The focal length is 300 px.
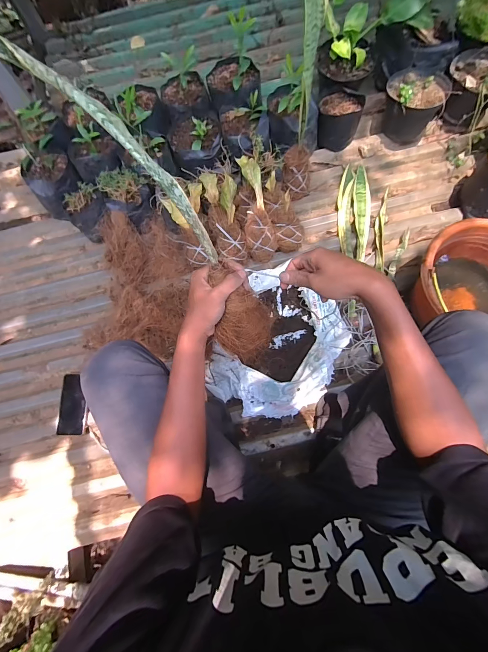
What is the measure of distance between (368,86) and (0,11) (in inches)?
54.62

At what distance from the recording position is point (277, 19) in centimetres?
113.0

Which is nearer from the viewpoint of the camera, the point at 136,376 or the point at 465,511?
the point at 465,511

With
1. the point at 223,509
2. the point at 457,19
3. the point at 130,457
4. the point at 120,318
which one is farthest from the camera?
the point at 457,19

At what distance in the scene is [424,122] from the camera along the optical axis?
0.93 metres

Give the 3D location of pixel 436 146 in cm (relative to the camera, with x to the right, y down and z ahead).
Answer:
(60.5, -56.2, 94.5)

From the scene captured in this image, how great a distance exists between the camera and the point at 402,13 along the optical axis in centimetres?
79.3

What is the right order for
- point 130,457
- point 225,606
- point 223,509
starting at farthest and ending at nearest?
point 223,509 → point 130,457 → point 225,606

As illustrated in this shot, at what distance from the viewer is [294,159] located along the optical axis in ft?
2.67

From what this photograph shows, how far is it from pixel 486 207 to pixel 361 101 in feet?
1.51

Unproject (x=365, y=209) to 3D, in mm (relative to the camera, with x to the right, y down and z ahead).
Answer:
(364, -349, 900)

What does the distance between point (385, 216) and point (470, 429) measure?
70.2cm

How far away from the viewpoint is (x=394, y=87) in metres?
0.88

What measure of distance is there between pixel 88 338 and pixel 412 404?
0.81 meters

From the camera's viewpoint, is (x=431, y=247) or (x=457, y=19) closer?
(x=431, y=247)

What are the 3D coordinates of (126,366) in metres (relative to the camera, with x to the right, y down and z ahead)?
(-0.177, 0.061, 0.456)

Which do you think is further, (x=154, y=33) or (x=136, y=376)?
(x=154, y=33)

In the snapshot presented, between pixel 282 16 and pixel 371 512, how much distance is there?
159.8cm

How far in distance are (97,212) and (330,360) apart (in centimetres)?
77.1

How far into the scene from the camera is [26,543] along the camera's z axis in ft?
2.45

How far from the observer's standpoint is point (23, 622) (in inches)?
23.02

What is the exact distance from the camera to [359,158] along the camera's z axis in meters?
0.97

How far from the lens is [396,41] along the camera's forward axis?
2.955 ft
